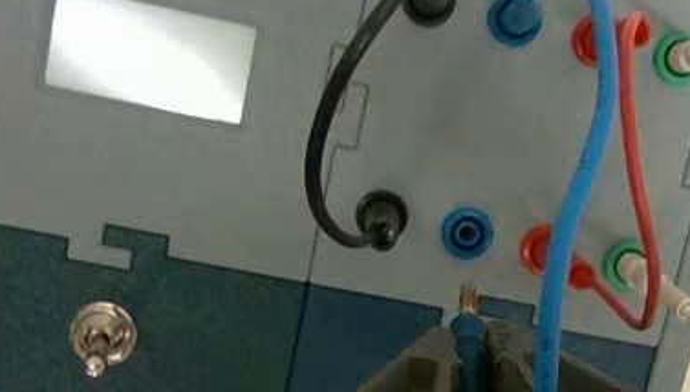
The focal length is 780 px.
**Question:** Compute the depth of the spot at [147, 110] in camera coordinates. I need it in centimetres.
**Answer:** 20 centimetres

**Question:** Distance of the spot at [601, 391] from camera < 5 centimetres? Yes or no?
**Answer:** no

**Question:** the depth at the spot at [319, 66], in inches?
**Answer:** 8 inches

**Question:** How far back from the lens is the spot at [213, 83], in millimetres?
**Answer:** 202 millimetres

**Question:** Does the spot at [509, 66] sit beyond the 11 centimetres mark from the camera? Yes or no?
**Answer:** yes

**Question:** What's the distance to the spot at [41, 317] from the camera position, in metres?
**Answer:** 0.21 metres

